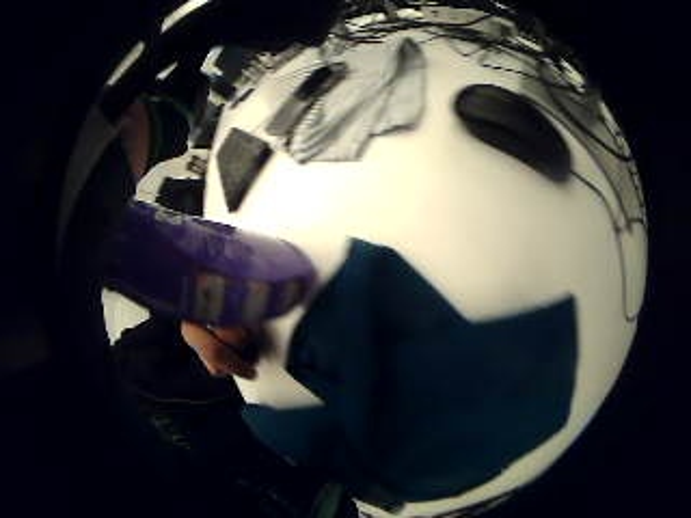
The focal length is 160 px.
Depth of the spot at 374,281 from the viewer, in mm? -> 120
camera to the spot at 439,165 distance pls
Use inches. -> 4.7
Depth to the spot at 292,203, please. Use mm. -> 201
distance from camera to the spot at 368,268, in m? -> 0.121
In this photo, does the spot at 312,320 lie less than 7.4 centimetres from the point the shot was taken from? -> no
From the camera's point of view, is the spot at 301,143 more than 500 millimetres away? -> no
